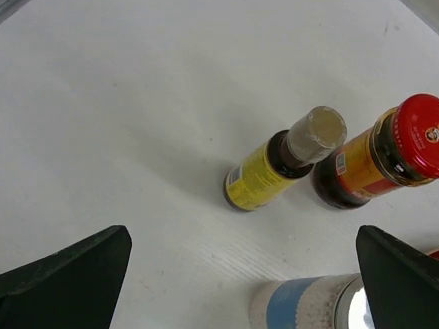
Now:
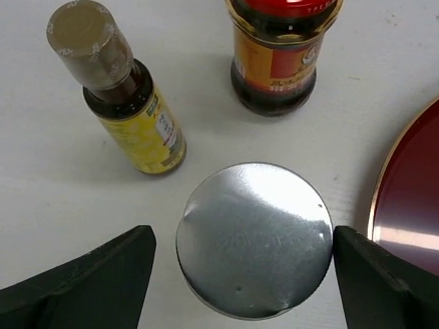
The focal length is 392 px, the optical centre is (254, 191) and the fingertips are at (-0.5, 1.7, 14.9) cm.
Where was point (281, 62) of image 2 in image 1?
[378, 184]
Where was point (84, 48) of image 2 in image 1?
[326, 141]
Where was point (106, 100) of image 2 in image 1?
[287, 161]
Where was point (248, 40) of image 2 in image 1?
[369, 161]
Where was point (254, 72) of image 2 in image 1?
[352, 178]
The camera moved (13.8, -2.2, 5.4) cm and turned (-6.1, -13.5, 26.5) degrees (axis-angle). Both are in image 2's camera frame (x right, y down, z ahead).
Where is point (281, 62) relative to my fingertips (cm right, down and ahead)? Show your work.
Match in image 1: (378, 184)
Lens distortion: small
Corrected for the turn = (378, 184) rotated by (6.1, 13.5, -26.5) degrees = (460, 56)
Disparity in x = 460 - 281 = 179 px
Pixels from centre = 460 - 254 = 206 px
Depth = (focal length · move right - pixels from centre · move ahead) / disparity = (392 · 13.8 - 206 · 5.4) / 179 = (5409.6 - 1112.4) / 179 = 4297.2 / 179 = 24.0 cm
Right of the camera = (x - centre x) · depth / focal length = (281 - 254) · 24.0 / 392 = 1.7 cm
Down from the camera = (y - centre y) · depth / focal length = (62 - 191) · 24.0 / 392 = -7.9 cm
Offset = (right, down, depth) - fingertips = (1.7, -7.9, 24.0) - (-0.5, 1.7, 14.9) = (2.2, -9.6, 9.1) cm
If I closed now, would that point be between the fingertips? no
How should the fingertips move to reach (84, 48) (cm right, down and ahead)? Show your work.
Match in image 1: (326, 141)
Lens distortion: small
Corrected for the turn = (326, 141) rotated by (6.1, 13.5, -26.5) degrees = (383, 42)
Disparity in x = 383 - 84 = 299 px
Pixels from centre = 383 - 254 = 129 px
Depth = (focal length · move right - pixels from centre · move ahead) / disparity = (392 · 13.8 - 129 · 5.4) / 299 = (5409.6 - 696.6) / 299 = 4713 / 299 = 15.8 cm
Right of the camera = (x - centre x) · depth / focal length = (84 - 254) · 15.8 / 392 = -6.9 cm
Down from the camera = (y - centre y) · depth / focal length = (48 - 191) · 15.8 / 392 = -5.8 cm
Offset = (right, down, depth) - fingertips = (-6.9, -5.8, 15.8) - (-0.5, 1.7, 14.9) = (-6.4, -7.5, 0.9) cm
If I closed now, would that point be between the fingertips? no
